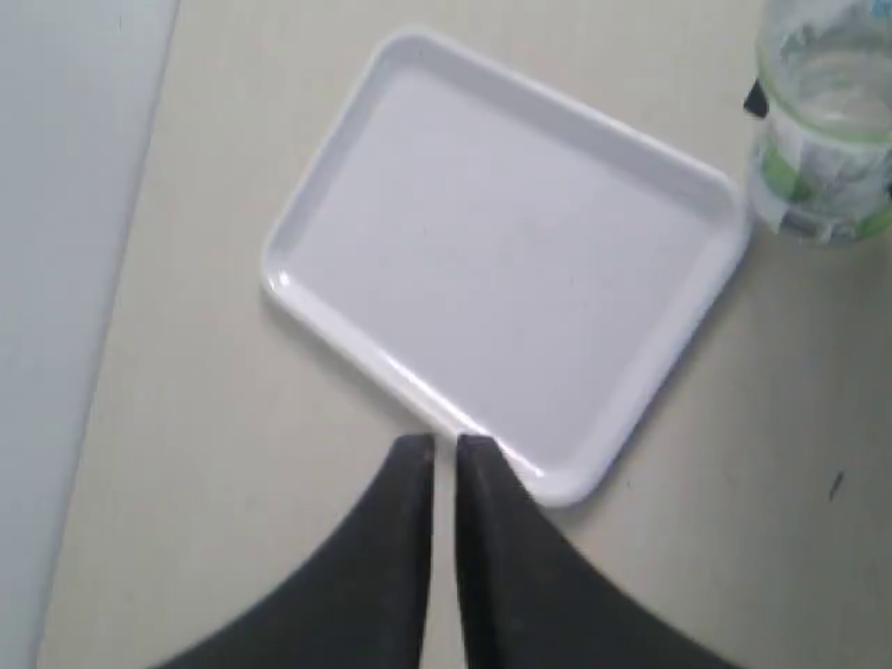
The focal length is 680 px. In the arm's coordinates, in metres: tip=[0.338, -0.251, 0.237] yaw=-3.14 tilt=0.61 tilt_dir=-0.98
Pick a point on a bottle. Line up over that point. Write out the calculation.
Bottle: at (827, 131)
Where the gripper would land: (626, 431)
Error right in the picture ≈ 0.082 m
Error up in the picture ≈ 0.106 m
Picture right, in the arm's axes = (cos(yaw), sin(yaw)) = (cos(-3.14), sin(-3.14)) = (-1.000, -0.002)
Picture up, in the arm's axes = (-sin(yaw), cos(yaw)) = (0.002, -1.000)
Move = error right · picture right + error up · picture up = 0.082 · (-1.000, -0.002) + 0.106 · (0.002, -1.000) = (-0.082, -0.106) m
Goal = tip + move = (0.338, -0.251) + (-0.082, -0.106) = (0.256, -0.357) m
Length of the move = √((-0.082)² + (-0.106)²) = 0.134 m
Lined up to begin with (within 0.02 m)? 0.134 ≥ 0.02, so no
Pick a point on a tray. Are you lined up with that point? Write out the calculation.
Tray: at (501, 251)
Where the gripper would land: (626, 431)
Error right in the picture ≈ -0.069 m
Error up in the picture ≈ 0.103 m
Picture right, in the arm's axes = (cos(yaw), sin(yaw)) = (cos(-3.14), sin(-3.14)) = (-1.000, -0.002)
Picture up, in the arm's axes = (-sin(yaw), cos(yaw)) = (0.002, -1.000)
Move = error right · picture right + error up · picture up = -0.069 · (-1.000, -0.002) + 0.103 · (0.002, -1.000) = (0.069, -0.103) m
Goal = tip + move = (0.338, -0.251) + (0.069, -0.103) = (0.407, -0.354) m
Length of the move = √(0.069² + (-0.103)²) = 0.124 m
Lined up (within 0.02 m)? 0.124 ≥ 0.02, so no
